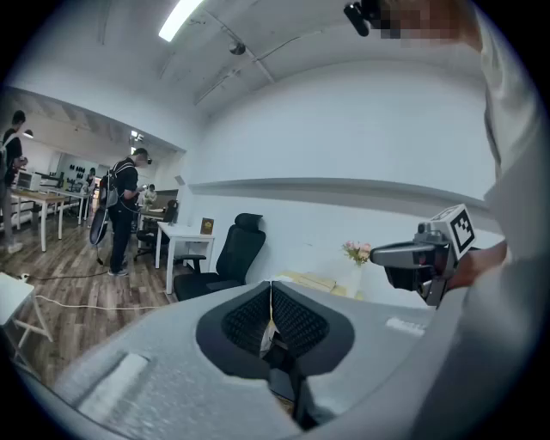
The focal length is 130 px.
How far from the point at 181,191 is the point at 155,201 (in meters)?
1.89

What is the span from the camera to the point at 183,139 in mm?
1982

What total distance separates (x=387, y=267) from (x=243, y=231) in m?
1.23

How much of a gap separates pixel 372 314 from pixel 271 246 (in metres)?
1.19

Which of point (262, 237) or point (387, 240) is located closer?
point (387, 240)

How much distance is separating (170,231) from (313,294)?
1.80 metres

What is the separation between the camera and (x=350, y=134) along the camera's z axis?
31.65 inches

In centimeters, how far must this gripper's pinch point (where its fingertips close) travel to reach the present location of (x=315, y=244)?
96.6

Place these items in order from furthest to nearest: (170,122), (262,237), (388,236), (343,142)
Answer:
(170,122)
(262,237)
(343,142)
(388,236)

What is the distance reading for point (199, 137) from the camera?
222.9cm

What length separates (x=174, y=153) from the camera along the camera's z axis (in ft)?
10.18

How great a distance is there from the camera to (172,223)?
1.63m

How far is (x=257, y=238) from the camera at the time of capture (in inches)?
45.38

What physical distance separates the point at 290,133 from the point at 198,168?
1.74 metres

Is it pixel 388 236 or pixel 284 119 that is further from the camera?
pixel 284 119

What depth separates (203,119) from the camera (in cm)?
216.7

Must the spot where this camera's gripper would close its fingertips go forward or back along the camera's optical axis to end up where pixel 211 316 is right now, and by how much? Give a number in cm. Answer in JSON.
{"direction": "back", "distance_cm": 6.0}

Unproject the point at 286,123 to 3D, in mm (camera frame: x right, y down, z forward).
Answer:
(128, -963, 1141)

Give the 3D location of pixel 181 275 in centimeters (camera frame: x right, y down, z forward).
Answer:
(-87.2, 54.3, 101.9)

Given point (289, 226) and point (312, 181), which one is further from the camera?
point (289, 226)

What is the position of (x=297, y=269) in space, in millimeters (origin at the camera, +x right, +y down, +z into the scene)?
(201, 435, 1046)

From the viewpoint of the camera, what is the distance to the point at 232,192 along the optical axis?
1.63m

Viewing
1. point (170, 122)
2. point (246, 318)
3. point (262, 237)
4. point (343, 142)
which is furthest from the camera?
point (170, 122)

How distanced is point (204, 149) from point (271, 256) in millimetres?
2186

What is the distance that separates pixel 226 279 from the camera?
1.20 metres

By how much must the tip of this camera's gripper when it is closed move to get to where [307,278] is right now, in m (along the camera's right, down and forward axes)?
(0.219, 0.362, 0.715)

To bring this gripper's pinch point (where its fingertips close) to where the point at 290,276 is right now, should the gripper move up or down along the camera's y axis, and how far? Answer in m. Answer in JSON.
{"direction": "down", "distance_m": 0.394}
